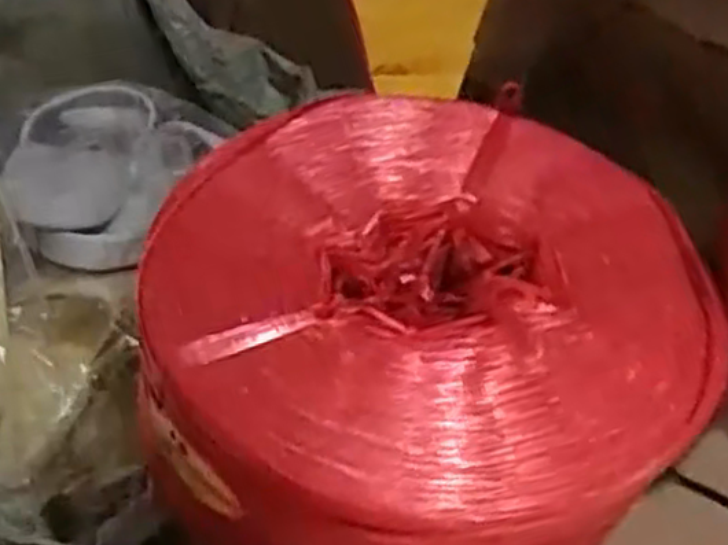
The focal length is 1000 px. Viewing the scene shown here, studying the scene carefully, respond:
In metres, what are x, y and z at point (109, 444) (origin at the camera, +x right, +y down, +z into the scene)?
(-0.184, 0.125, 0.707)

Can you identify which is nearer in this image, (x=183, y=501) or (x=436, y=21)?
(x=183, y=501)

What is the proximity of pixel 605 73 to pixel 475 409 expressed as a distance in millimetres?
544

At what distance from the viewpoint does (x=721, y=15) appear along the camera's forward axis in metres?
0.89

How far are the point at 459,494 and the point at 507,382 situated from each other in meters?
0.07

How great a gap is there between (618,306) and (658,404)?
0.188ft

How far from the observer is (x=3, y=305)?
0.64 m

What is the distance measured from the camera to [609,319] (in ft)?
1.68

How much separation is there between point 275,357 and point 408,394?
6.3 centimetres

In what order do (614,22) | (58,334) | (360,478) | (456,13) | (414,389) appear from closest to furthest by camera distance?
1. (360,478)
2. (414,389)
3. (58,334)
4. (614,22)
5. (456,13)

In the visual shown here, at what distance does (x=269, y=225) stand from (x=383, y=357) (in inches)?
3.66

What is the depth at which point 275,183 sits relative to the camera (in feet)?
1.74

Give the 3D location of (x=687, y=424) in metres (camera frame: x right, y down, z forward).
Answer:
(0.146, 0.070, 0.474)

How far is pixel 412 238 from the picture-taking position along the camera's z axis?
0.54 meters

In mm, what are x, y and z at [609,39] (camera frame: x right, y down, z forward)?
(207, -199, 884)

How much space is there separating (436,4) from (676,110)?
0.25 meters

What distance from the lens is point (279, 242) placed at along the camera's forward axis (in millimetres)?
502

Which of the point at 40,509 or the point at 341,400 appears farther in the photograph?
the point at 40,509

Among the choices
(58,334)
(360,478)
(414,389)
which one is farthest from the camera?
(58,334)

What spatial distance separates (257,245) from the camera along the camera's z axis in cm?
49.7

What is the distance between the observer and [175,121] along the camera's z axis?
0.81 metres

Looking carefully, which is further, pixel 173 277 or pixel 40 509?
pixel 40 509

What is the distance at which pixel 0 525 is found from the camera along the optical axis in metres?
0.50
